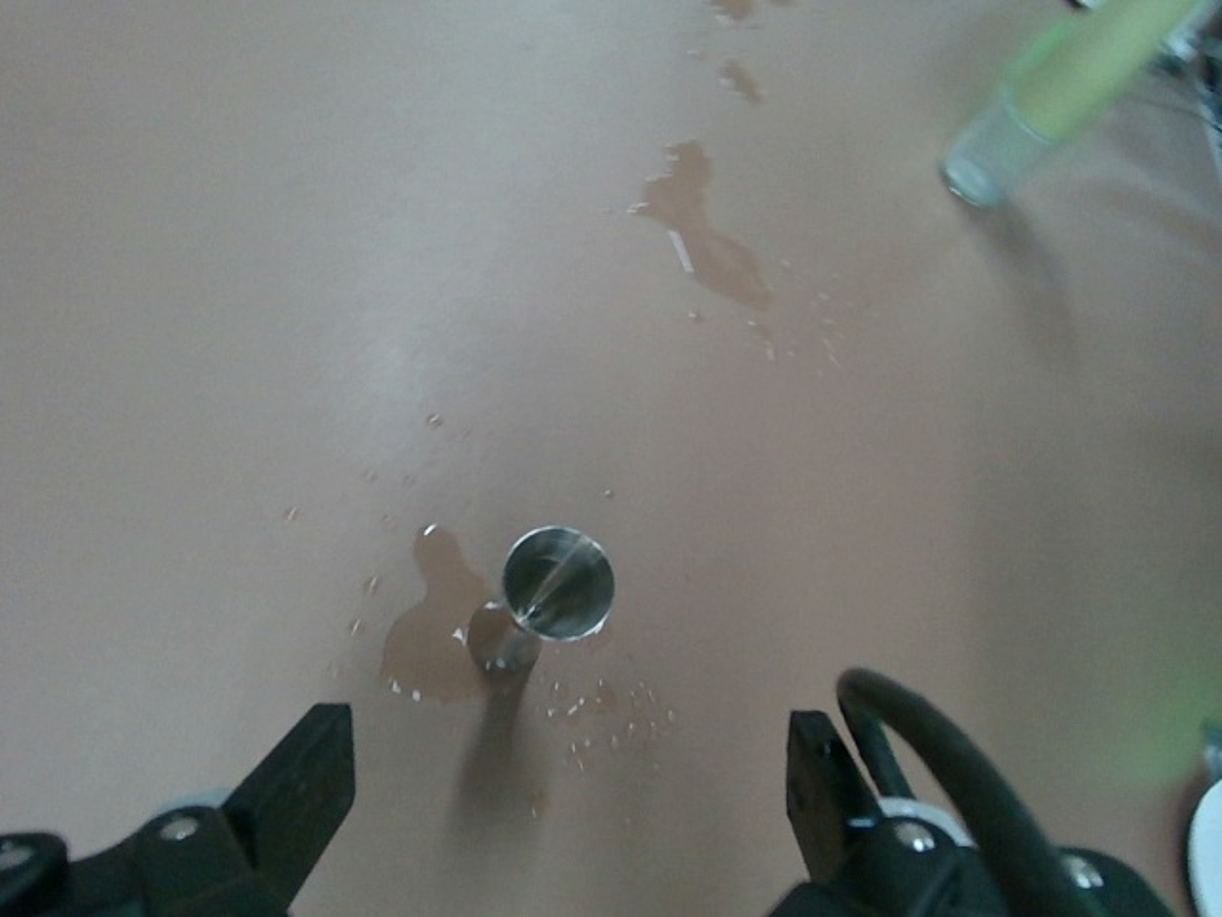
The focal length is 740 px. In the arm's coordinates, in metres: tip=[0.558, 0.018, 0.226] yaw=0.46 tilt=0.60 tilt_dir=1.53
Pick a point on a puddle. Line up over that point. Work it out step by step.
Puddle: pixel (430, 629)
Where the gripper would land: (453, 781)
Error right in the image ≈ -0.017 m
Error up in the image ≈ 0.074 m
Image right, in the arm's axes = (cos(yaw), sin(yaw)) = (cos(0.46), sin(0.46)) = (0.896, 0.444)
Image up, in the arm's axes = (-sin(yaw), cos(yaw)) = (-0.444, 0.896)
Move = error right × image right + error up × image up = -0.017 × (0.896, 0.444) + 0.074 × (-0.444, 0.896) = (-0.048, 0.059) m
Goal = tip + move = (0.558, 0.018) + (-0.048, 0.059) = (0.510, 0.077) m
Length of the move = √((-0.048)² + 0.059²) = 0.076 m
Already lined up (within 0.02 m)? 0.076 ≥ 0.02, so no
